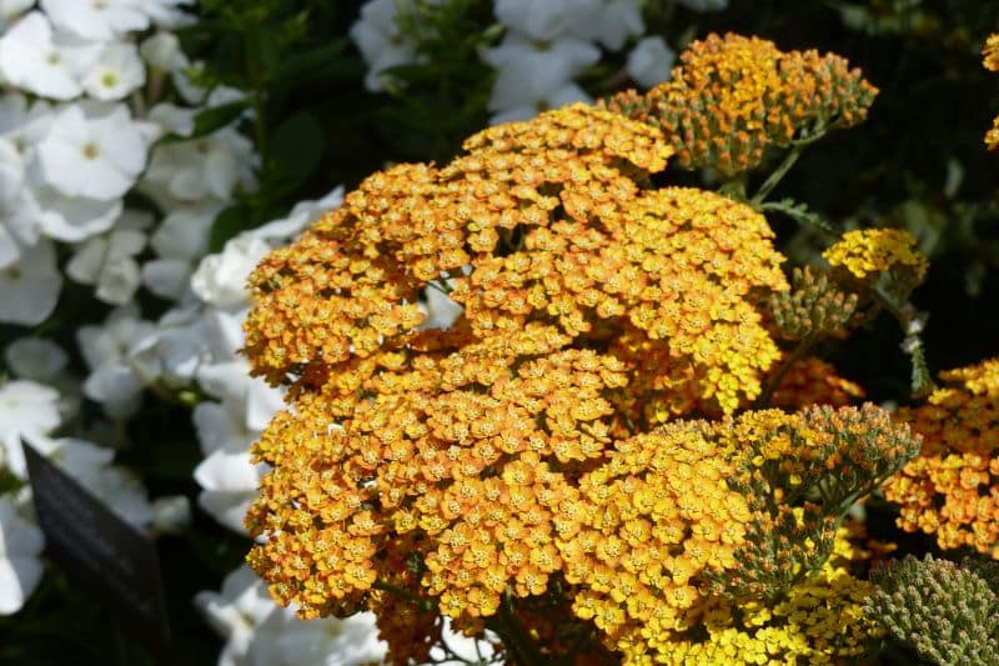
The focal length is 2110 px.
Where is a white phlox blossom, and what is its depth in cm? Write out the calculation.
Pixel: (94, 150)
Edges: (39, 164), (157, 134)
Size in pixels = √((157 - 39)² + (164 - 134)²) = 122 px
True size ≈ 3.4 cm
Depth = focal length × true size / size in pixels = 2110 × 3.4 / 122 = 58.8 cm
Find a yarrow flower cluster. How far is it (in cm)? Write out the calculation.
Pixel: (747, 101)
Edges: (610, 106), (874, 89)
Size in pixels = √((874 - 610)² + (106 - 89)²) = 265 px
True size ≈ 5.5 cm
Depth = focal length × true size / size in pixels = 2110 × 5.5 / 265 = 43.8 cm
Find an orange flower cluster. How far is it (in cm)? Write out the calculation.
Pixel: (493, 375)
Edges: (257, 570), (699, 191)
Size in pixels = √((699 - 257)² + (570 - 191)²) = 582 px
True size ≈ 11.1 cm
Depth = focal length × true size / size in pixels = 2110 × 11.1 / 582 = 40.2 cm
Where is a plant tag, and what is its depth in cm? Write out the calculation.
Pixel: (101, 552)
Edges: (21, 442), (169, 652)
Size in pixels = √((169 - 21)² + (652 - 442)²) = 257 px
True size ≈ 5.9 cm
Depth = focal length × true size / size in pixels = 2110 × 5.9 / 257 = 48.4 cm
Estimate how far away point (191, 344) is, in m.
0.568
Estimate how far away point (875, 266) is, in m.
0.424
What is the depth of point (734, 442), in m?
0.391
